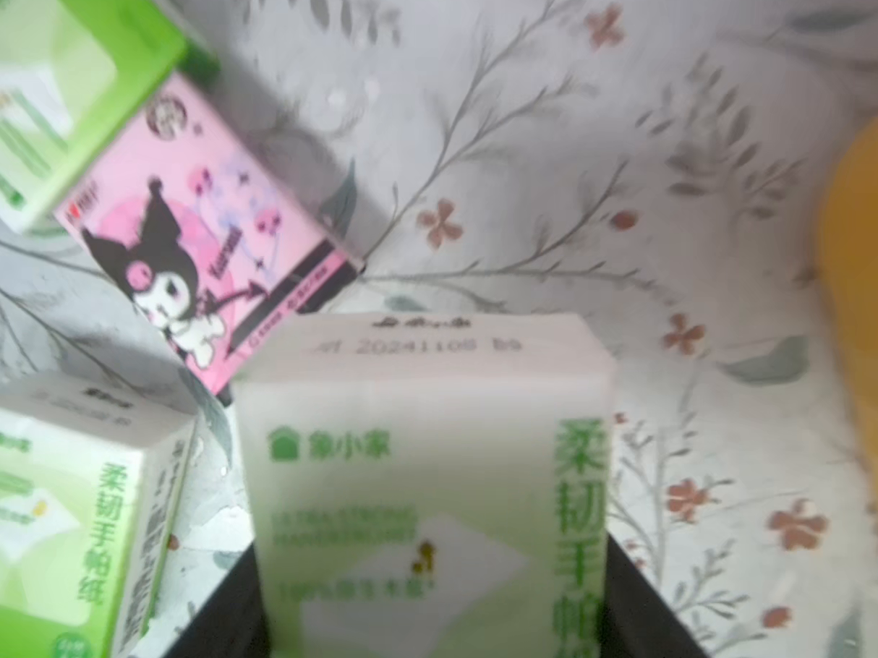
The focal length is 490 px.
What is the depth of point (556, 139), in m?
0.154
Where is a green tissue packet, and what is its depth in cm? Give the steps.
Position in the image: (422, 479)
Edges: (249, 510), (605, 510)
Apparent size = 605 - 249 = 356 px
Actual size ~ 4.8 cm
Distance = focal length * actual size / apparent size = 490 * 4.8 / 356 = 6.6 cm
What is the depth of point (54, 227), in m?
0.166
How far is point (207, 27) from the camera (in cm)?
15.9
